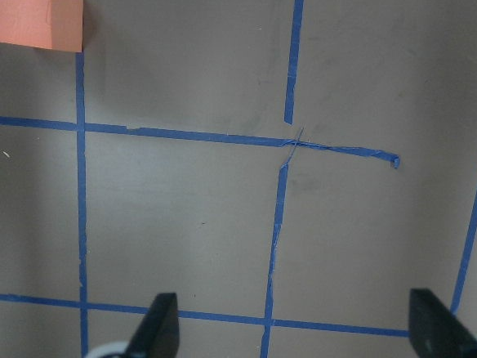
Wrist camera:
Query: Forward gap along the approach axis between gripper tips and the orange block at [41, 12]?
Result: 225 millimeters.
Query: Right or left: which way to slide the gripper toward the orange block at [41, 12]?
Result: Left, that's it.
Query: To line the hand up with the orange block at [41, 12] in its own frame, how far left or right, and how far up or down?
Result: Go 230 millimeters to the left and 182 millimeters up.
